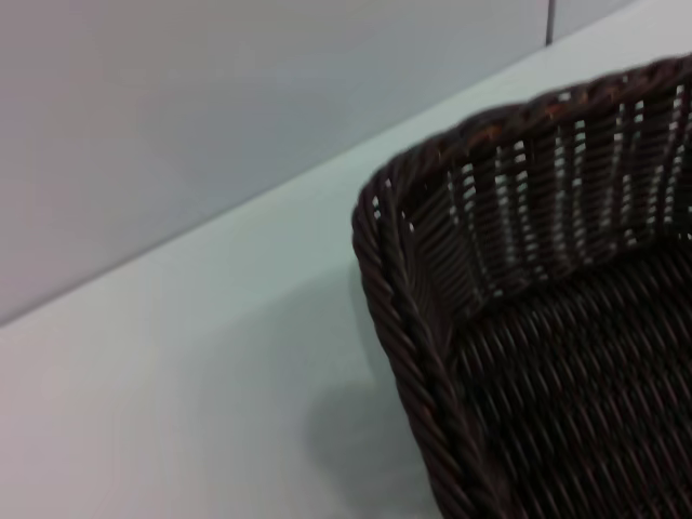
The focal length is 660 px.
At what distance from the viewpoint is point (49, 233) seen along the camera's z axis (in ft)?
1.24

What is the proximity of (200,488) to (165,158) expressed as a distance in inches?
7.21

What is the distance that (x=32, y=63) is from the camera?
29.4 cm

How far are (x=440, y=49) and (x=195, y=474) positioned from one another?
0.29 metres

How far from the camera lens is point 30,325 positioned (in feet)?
1.42

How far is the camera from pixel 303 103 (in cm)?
39.3

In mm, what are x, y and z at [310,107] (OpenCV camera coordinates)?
(-17, -94, 398)

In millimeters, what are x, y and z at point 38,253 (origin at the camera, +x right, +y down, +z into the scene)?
(-174, -5, 386)

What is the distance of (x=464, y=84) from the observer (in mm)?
449

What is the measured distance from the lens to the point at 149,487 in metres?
0.36

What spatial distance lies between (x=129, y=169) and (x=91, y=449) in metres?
0.16

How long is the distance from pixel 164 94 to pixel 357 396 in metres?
0.19

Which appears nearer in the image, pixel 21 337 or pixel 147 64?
pixel 147 64

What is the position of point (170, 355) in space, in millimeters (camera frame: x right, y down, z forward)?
(-102, 57, 402)

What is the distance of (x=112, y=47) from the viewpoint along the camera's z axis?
0.30 m

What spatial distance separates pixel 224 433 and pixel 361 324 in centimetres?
10.0

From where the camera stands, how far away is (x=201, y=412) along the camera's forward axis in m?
0.38

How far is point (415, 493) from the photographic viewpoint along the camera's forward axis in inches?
13.40

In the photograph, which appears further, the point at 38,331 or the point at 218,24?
the point at 38,331

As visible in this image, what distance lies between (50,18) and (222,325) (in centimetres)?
19.5
